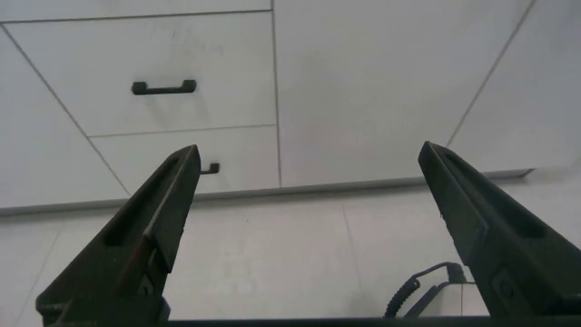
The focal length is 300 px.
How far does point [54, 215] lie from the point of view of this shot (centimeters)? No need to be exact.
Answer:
82 cm
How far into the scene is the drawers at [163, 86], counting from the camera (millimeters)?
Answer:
500 mm
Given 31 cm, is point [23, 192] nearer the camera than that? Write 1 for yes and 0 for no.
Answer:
0
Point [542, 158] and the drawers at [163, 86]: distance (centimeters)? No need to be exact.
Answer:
96 cm
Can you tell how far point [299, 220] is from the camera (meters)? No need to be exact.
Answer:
0.82 m
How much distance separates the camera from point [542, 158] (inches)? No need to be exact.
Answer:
32 in
